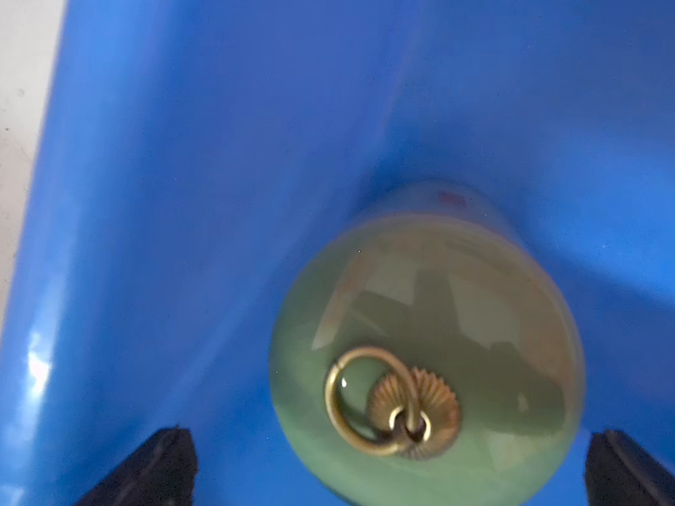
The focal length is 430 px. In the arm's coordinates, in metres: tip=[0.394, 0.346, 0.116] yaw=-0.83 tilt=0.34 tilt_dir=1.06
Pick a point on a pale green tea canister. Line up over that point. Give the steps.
Pale green tea canister: pixel (426, 320)
Spot straight below the gripper: (402, 448)
Error right in the picture ~ 0.005 m
Error up in the picture ~ 0.028 m
Picture right, in the arm's axes = (cos(yaw), sin(yaw)) = (cos(-0.83), sin(-0.83)) = (0.675, -0.738)
Picture up, in the arm's axes = (-sin(yaw), cos(yaw)) = (0.738, 0.675)
Move = error right * picture right + error up * picture up = 0.005 * (0.675, -0.738) + 0.028 * (0.738, 0.675) = (0.024, 0.015) m
Goal = tip + move = (0.394, 0.346) + (0.024, 0.015) = (0.418, 0.361) m
Distance to move = sqrt(0.024**2 + 0.015**2) = 0.028 m
Already lined up (within 0.02 m)? 0.028 >= 0.02, so no
